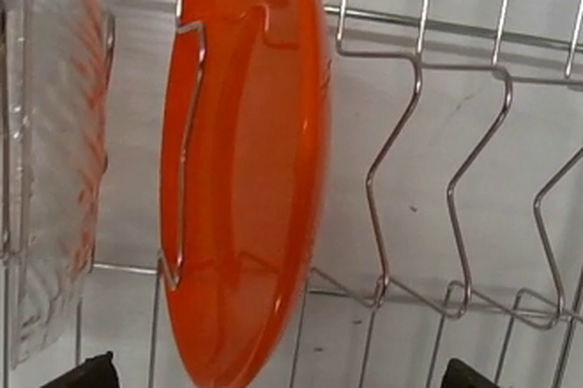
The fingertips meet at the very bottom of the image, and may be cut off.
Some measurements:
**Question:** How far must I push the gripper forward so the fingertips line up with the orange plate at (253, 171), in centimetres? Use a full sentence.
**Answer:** The remaining forward travel before the fingers are even with the orange plate at (253, 171) is 6.8 cm.

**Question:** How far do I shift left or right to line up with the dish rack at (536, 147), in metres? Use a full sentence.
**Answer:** Compared with the fingertips, the dish rack at (536, 147) sits off to the side by 0.105 m to the right.

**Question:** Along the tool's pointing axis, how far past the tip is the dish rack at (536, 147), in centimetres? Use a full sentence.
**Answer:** Only counting the approach direction, the dish rack at (536, 147) is forward of the fingertip plane by 16.0 cm.

